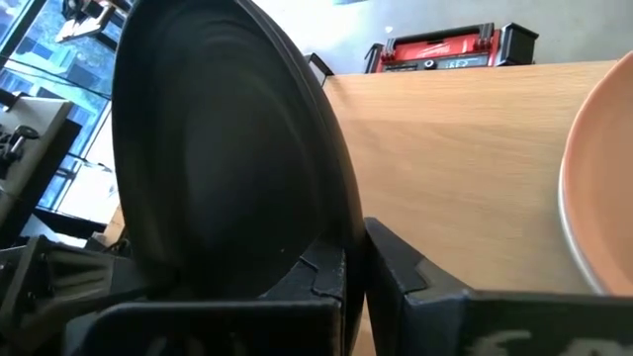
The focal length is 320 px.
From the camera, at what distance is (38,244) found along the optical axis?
18.3cm

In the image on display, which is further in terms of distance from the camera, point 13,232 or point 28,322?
point 13,232

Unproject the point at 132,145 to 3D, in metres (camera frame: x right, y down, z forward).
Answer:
(-0.119, -0.020, 0.199)

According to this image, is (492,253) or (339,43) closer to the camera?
(492,253)

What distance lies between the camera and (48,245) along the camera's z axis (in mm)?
191

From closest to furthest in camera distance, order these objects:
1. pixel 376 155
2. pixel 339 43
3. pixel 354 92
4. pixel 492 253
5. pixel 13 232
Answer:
1. pixel 492 253
2. pixel 376 155
3. pixel 354 92
4. pixel 13 232
5. pixel 339 43

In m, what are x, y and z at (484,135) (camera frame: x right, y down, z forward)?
(0.111, -0.029, 0.219)

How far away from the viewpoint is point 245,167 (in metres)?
0.154

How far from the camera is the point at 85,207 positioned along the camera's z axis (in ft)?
8.824

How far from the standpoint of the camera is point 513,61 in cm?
87.4

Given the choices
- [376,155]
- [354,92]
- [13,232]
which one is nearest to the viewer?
[376,155]

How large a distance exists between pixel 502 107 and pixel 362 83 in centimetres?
12.2

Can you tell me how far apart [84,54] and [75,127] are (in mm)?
2926

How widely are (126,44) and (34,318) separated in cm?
15.2

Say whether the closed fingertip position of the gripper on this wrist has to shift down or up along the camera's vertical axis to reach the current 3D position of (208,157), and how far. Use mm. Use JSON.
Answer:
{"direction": "up", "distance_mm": 29}

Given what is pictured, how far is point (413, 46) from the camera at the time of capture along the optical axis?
106.9cm

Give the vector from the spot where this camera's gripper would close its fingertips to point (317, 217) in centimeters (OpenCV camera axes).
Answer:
(-1.2, -0.3, 1.7)

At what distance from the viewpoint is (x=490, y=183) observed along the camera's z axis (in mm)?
206

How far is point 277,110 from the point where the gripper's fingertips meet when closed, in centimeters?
5.8

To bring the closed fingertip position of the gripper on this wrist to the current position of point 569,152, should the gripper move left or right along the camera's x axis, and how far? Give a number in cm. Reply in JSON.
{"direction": "right", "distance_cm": 10.9}

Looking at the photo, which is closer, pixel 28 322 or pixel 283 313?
pixel 283 313

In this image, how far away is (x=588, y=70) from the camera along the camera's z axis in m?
0.199

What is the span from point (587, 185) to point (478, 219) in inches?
2.34

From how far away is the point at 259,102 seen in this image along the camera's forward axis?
0.136 m

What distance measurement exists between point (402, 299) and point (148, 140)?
18.7 cm

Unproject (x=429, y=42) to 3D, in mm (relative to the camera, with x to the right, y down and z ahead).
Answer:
(353, -448, 1049)

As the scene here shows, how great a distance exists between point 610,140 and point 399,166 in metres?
0.121
